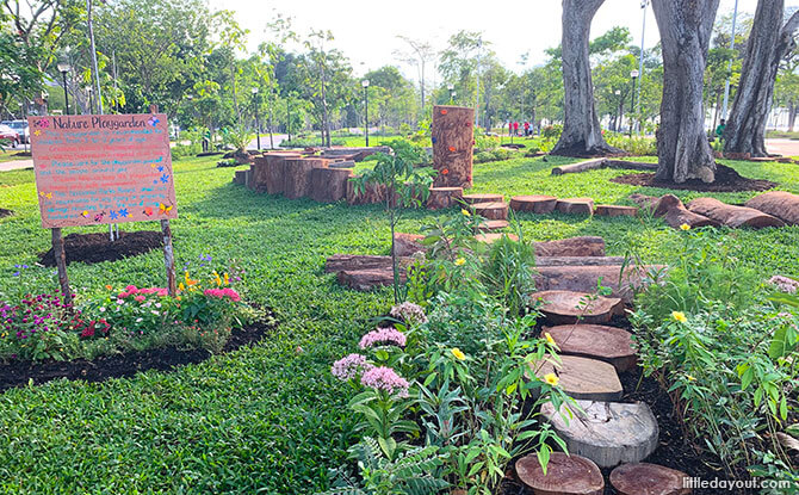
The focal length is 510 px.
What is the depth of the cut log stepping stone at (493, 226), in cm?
601.2
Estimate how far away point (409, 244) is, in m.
5.14
